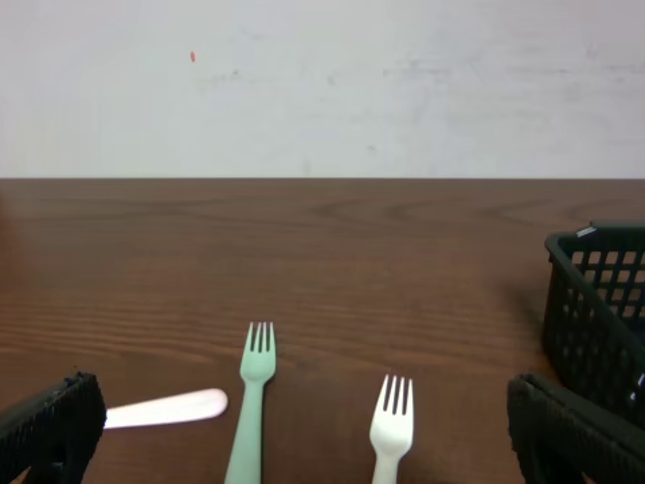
Depth comparison between the point at <426, 312> and the point at <418, 202>: which is farther?
the point at <418, 202>
What's the distance from my viewpoint to the point at <384, 225>?
502 millimeters
Would you say the point at <50, 272> or the point at <464, 207> is farther from the camera?
the point at <464, 207>
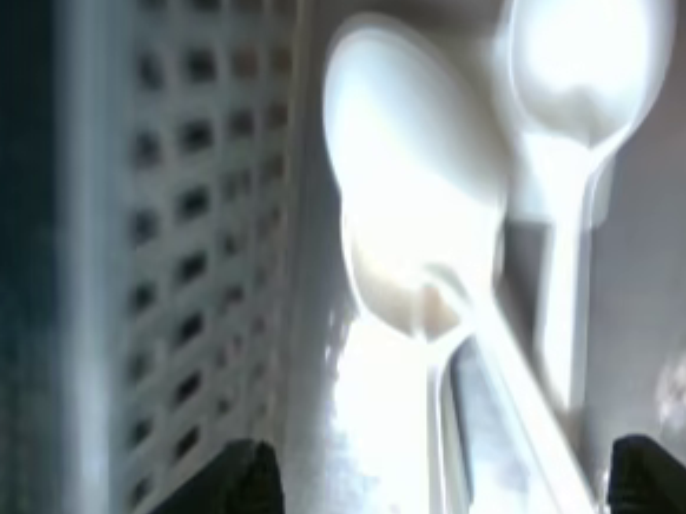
Depth comparison between the point at <1, 359> and the point at <251, 196>: which is farther?
the point at <1, 359>
What's the distance from my viewpoint to the point at <376, 86>?
179 millimeters
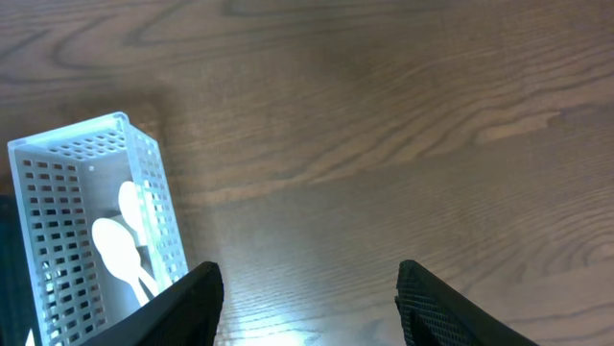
What's the distance from my viewpoint to the point at <290, 151>?
402 millimeters
